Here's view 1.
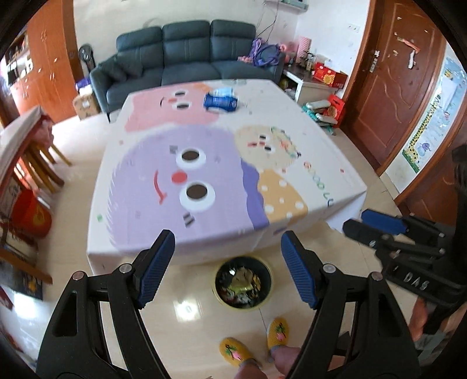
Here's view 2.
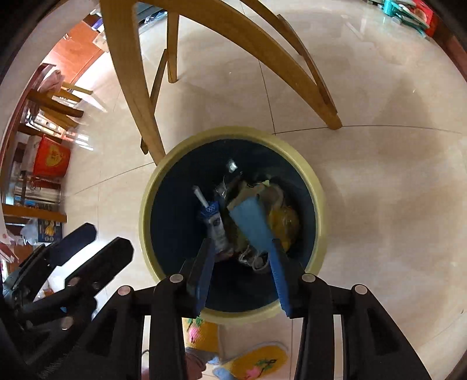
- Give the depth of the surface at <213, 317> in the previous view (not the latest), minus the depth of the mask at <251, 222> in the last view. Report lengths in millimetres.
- 402 mm
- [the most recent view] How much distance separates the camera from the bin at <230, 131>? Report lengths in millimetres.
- 203 mm
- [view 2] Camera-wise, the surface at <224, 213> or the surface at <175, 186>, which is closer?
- the surface at <175, 186>
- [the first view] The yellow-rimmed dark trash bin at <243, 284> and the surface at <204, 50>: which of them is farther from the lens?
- the surface at <204, 50>
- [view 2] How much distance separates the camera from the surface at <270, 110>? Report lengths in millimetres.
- 463 mm
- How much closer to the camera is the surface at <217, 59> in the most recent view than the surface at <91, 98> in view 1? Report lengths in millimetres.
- 1049 mm
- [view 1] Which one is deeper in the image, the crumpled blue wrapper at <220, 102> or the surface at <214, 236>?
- the crumpled blue wrapper at <220, 102>
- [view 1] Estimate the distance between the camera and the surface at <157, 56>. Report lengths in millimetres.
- 1726 mm
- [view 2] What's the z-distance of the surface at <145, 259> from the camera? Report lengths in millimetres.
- 199 mm
